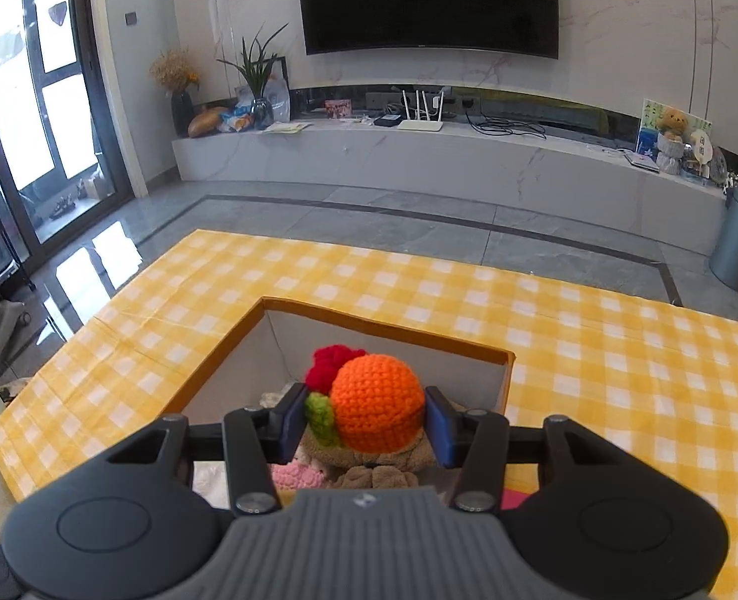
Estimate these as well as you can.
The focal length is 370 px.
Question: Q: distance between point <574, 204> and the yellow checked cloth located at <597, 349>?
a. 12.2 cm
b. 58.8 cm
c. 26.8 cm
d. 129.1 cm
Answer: d.

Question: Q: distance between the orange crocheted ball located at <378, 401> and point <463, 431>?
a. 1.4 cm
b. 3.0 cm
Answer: b.

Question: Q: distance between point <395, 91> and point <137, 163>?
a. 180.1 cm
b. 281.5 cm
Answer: a.

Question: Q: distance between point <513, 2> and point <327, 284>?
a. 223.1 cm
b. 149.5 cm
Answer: b.

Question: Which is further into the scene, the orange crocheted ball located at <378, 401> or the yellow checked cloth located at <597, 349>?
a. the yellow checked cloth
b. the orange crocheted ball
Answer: a.

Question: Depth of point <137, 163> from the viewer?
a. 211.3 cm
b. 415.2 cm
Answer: a.

